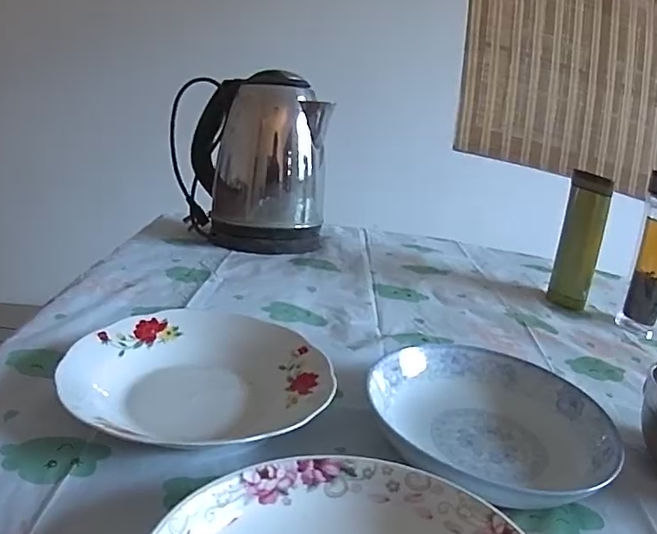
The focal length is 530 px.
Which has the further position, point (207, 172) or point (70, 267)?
point (70, 267)

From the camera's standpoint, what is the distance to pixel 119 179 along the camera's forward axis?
196.2cm

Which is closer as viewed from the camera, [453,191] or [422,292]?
[422,292]

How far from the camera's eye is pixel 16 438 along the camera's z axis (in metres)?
0.262

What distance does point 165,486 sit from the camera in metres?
0.247

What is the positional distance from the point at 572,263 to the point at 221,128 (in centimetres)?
51.6

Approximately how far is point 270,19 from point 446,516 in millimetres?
1899

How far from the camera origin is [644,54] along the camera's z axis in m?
1.798

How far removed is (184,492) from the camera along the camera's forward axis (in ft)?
0.805

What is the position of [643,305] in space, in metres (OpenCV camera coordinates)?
(0.421, 0.027, 0.617)

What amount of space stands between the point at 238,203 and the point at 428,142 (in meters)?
1.372

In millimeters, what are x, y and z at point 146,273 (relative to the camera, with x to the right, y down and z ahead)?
(-203, 2, 570)

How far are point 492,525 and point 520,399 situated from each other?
0.174 metres

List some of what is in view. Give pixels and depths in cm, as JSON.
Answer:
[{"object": "blue-pattern plate", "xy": [495, 422], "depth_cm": 34.6}, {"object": "red-flower plate", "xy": [197, 380], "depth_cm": 35.2}]

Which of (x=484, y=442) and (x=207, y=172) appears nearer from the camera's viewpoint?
(x=484, y=442)

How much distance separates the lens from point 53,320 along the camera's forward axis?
42.2 cm

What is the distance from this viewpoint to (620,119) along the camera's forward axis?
1884 mm

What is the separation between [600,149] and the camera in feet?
6.311
